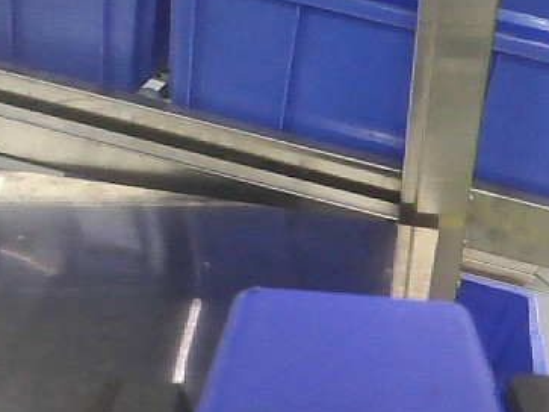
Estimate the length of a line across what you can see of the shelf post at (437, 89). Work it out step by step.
Real size ≈ 6.2 cm
Opposite edges: (412, 86), (484, 95)
Size in the image = √((484 - 412)² + (95 - 86)²) = 73 px
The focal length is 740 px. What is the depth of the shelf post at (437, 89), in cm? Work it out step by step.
Depth = focal length · real size / size in the image = 740 · 6.2 / 73 = 62.8 cm
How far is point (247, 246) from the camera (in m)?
0.659
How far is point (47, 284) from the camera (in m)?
0.589
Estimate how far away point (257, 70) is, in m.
0.741
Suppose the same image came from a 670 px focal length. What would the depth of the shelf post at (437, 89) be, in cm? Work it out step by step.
Depth = focal length · real size / size in the image = 670 · 6.2 / 73 = 56.9 cm
